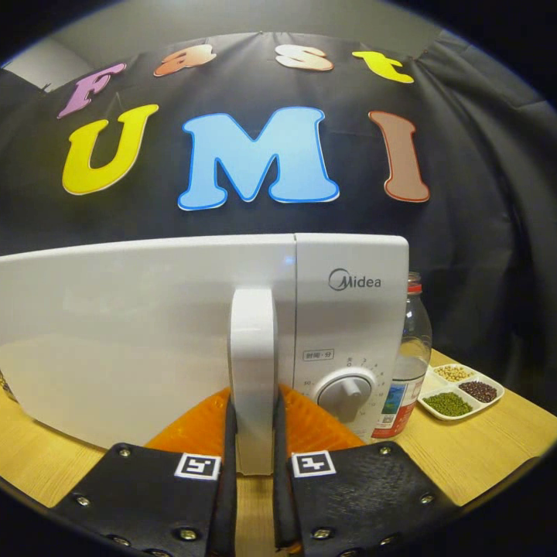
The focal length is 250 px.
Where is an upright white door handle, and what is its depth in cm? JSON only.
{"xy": [254, 363], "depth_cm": 11.4}
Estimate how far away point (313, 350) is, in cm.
14.4
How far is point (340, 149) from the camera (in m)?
0.46
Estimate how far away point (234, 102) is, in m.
0.46
